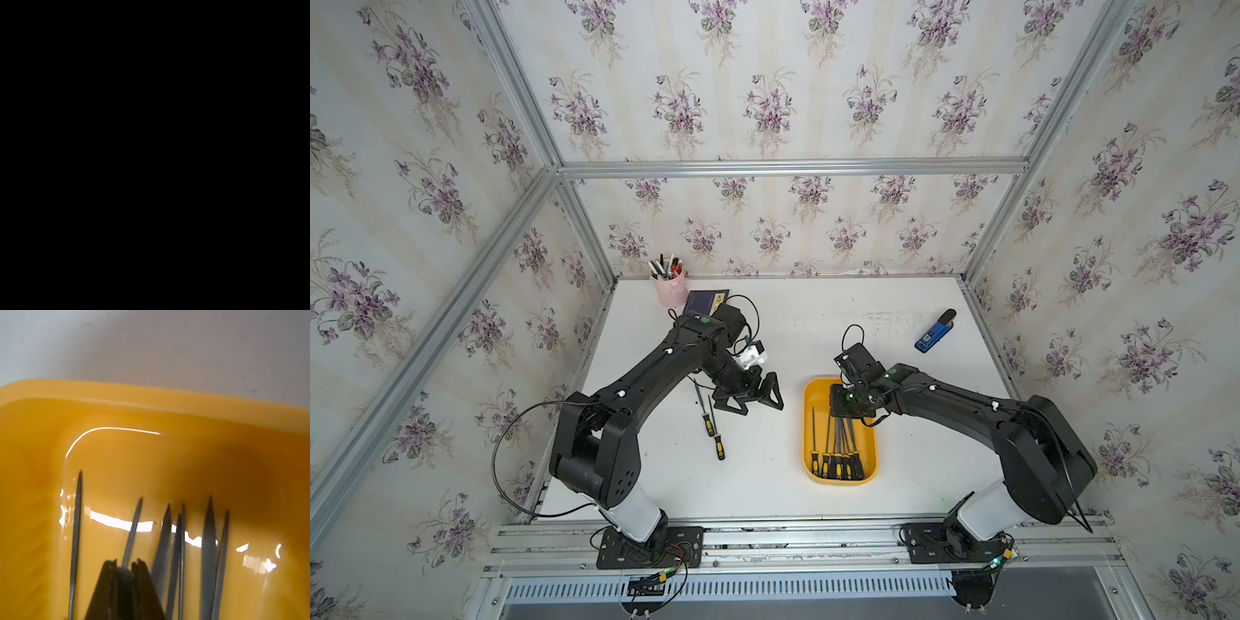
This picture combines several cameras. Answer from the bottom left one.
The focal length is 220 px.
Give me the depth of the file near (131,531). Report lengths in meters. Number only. 0.14
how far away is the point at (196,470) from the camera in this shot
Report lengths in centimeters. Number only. 13
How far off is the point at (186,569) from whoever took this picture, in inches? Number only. 6
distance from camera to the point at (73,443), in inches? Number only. 5
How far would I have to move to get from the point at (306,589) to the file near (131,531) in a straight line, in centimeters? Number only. 9
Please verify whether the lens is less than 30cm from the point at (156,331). yes
